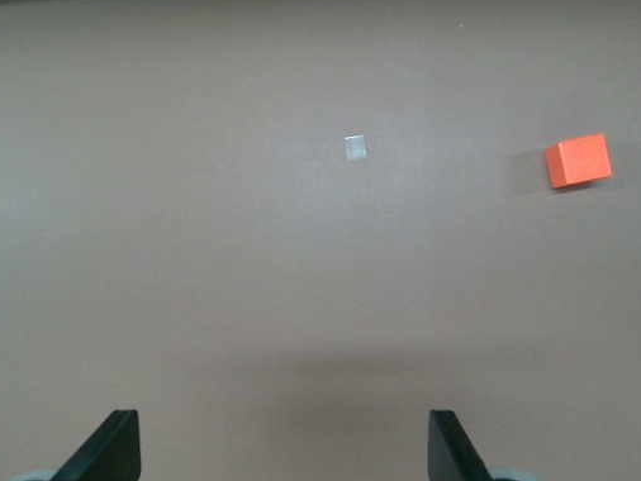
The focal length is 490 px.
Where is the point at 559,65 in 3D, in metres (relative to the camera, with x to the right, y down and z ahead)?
(0.287, -0.211, 0.585)

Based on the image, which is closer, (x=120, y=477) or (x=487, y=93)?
(x=120, y=477)

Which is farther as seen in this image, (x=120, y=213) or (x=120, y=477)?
(x=120, y=213)

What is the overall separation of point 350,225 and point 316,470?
311 mm

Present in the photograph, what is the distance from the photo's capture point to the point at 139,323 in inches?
25.45

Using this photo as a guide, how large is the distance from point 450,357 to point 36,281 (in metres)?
0.557

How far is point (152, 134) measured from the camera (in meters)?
0.643

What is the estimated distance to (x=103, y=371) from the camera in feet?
2.140

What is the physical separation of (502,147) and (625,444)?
0.381 meters

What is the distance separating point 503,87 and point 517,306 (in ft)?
0.872

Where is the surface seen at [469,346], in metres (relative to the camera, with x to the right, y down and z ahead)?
(0.181, 0.129, 0.599)

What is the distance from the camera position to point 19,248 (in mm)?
666

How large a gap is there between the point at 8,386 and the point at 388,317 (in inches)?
20.77

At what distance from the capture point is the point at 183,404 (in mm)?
640

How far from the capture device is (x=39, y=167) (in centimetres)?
66.2

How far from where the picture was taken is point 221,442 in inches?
24.96

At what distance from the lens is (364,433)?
61.3cm

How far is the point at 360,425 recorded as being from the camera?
2.013ft

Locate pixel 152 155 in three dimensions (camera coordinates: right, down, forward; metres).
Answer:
(-0.221, -0.113, 0.643)

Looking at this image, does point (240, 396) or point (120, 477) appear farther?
point (240, 396)

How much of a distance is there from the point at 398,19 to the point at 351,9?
0.198 ft
